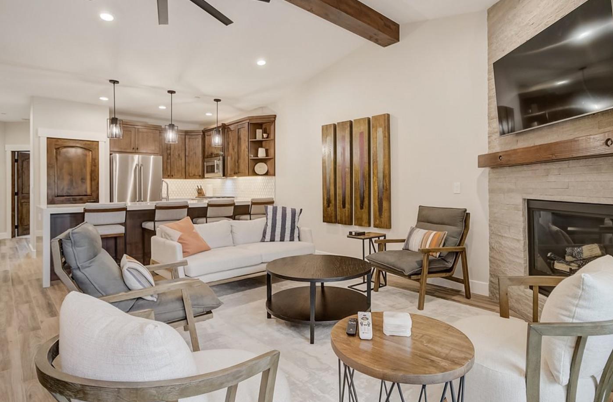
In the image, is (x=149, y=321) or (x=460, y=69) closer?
(x=149, y=321)

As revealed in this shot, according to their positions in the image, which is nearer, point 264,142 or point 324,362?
point 324,362

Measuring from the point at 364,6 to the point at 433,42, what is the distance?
3.21 feet

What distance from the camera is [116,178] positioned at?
6.77m

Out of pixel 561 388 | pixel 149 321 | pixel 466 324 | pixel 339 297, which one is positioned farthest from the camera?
pixel 339 297

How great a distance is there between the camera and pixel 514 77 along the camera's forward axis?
9.94ft

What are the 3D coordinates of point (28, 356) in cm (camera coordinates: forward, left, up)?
(245, 199, -111)

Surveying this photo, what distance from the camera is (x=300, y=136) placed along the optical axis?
19.9 feet

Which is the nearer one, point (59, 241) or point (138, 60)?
point (59, 241)

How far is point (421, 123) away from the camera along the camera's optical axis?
13.9ft

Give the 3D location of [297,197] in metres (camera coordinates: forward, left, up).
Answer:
(6.21, 0.17, 0.07)

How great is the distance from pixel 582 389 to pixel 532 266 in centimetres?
197

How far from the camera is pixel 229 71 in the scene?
511cm

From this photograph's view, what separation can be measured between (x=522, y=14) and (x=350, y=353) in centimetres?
339

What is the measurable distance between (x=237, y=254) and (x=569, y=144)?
312cm

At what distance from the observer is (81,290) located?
2.11 m

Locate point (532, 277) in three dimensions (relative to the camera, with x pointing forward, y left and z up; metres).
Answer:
(1.95, -1.29, -0.43)

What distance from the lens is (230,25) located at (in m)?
3.74

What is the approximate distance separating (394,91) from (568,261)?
9.15 feet

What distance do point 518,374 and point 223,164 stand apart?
686 cm

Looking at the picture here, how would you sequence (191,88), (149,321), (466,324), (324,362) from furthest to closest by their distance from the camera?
(191,88), (324,362), (466,324), (149,321)

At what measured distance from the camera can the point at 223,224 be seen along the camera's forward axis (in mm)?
4193

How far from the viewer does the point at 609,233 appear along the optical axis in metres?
2.36
